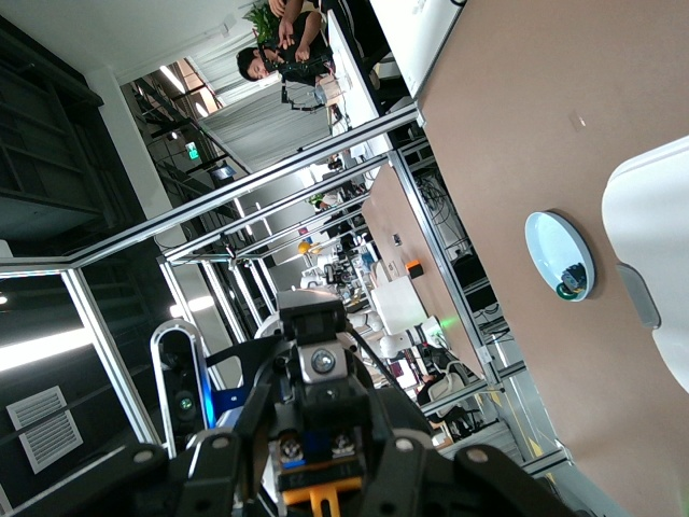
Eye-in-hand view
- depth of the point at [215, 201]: 124.3 cm
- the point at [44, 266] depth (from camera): 111.7 cm
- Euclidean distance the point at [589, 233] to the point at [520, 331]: 59.3 cm
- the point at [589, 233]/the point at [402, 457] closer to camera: The point at [402, 457]
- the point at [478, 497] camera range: 9.8 cm
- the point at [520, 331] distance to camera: 120.7 cm
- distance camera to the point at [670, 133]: 45.9 cm
